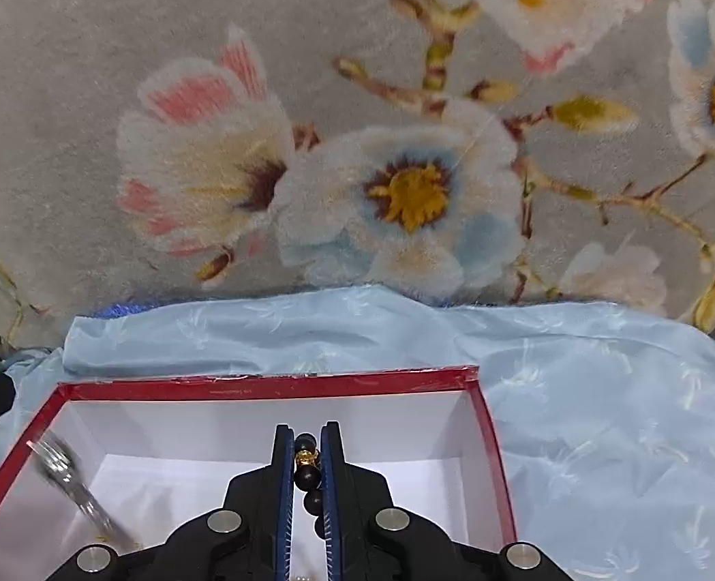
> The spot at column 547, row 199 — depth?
I'd say 32.8 centimeters.
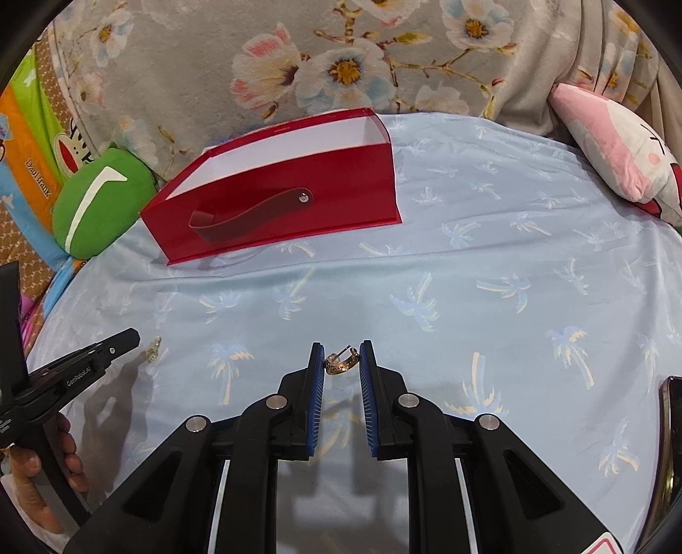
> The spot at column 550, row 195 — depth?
I'd say 27.9 centimeters.
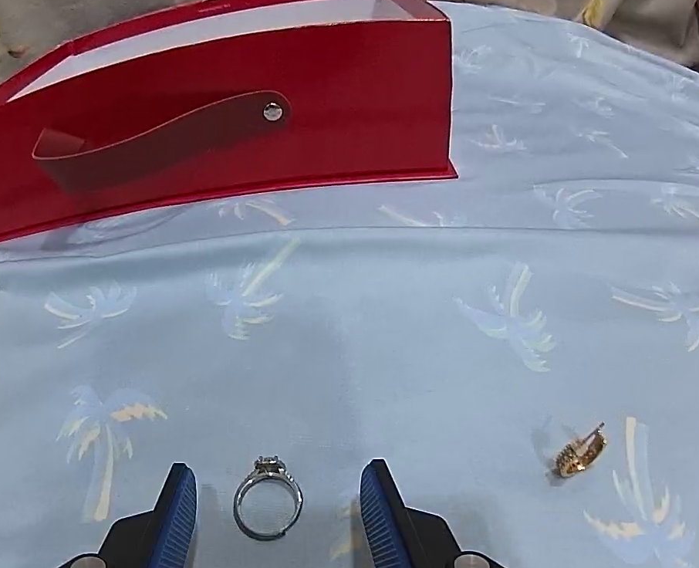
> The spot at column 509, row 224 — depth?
I'd say 22.8 centimeters.
